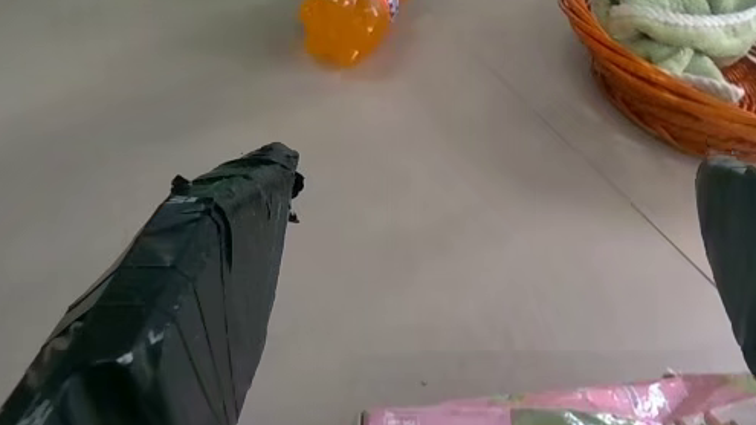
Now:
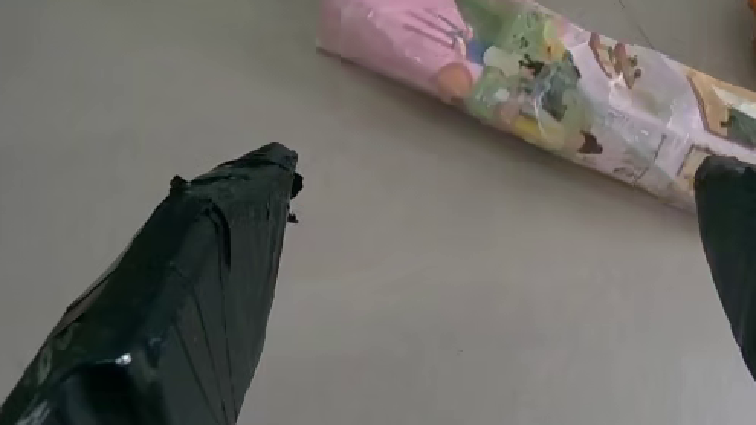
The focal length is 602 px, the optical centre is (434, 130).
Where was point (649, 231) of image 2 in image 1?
[546, 245]
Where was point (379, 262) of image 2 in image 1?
[323, 328]
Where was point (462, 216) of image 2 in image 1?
[386, 269]
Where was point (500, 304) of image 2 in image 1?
[438, 338]
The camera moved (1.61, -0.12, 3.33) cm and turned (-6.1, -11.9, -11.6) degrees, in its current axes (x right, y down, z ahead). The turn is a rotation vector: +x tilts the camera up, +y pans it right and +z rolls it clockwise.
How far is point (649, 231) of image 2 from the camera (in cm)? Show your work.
In image 1: (546, 245)
Lens distortion: small
Corrected for the turn = (546, 245) rotated by (6.1, 11.9, 11.6) degrees = (658, 218)
Disparity in y = 218 - 231 = -13 px
Pixels from centre = 218 - 130 = 88 px
Depth = (focal length · move down - pixels from centre · move ahead) / disparity = (602 · (-0.12) - 88 · 3.33) / (-13) = (-72.24 - 293.04) / (-13) = -365.28 / (-13) = 28.1 cm
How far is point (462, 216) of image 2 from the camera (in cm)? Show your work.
In image 1: (386, 269)
Lens distortion: small
Corrected for the turn = (386, 269) rotated by (6.1, 11.9, 11.6) degrees = (490, 203)
Disparity in x = 490 - 462 = 28 px
Pixels from centre = 490 - 434 = 56 px
Depth = (focal length · move right - pixels from centre · move ahead) / disparity = (602 · 1.61 - 56 · 3.33) / 28 = (969.22 - 186.48) / 28 = 782.74 / 28 = 28.0 cm
